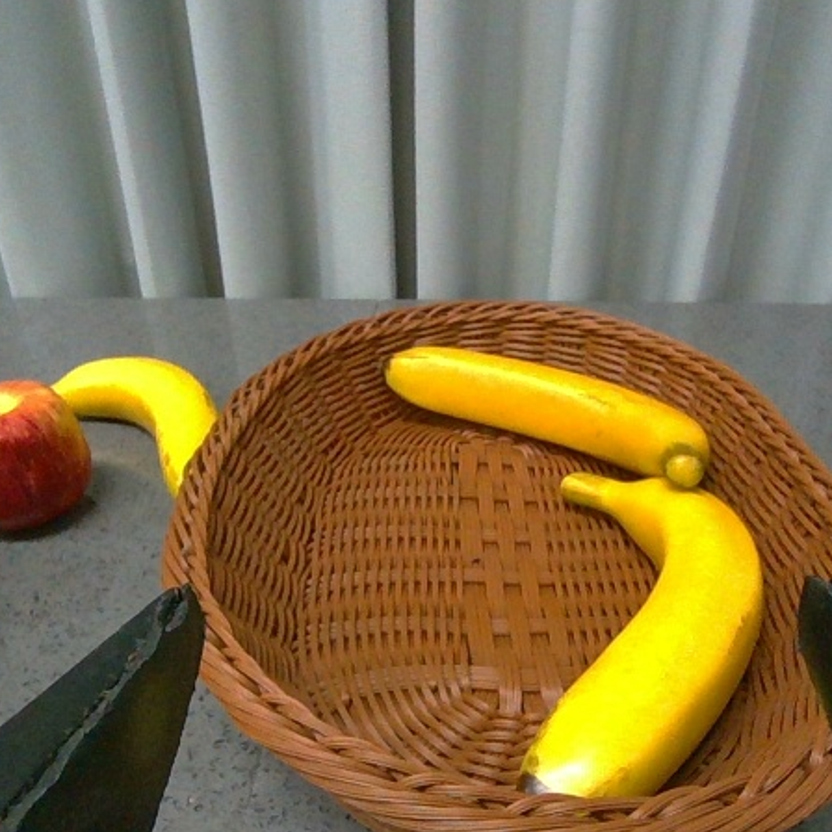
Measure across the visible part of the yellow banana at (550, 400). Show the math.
Actual span: about 3.8 cm
Endpoints: (539, 439), (560, 369)
Span in pixels = sqrt((560 - 539)^2 + (439 - 369)^2) = 73 px
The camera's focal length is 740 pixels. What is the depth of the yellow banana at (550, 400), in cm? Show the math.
Distance from the camera = focal length * actual span / span in pixels = 740 * 3.8 / 73 = 38.5 cm
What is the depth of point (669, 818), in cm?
16.4
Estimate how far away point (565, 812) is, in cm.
16.6
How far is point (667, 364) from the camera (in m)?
0.388
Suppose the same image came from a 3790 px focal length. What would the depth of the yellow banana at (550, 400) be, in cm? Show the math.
Distance from the camera = focal length * actual span / span in pixels = 3790 * 3.8 / 73 = 197.3 cm
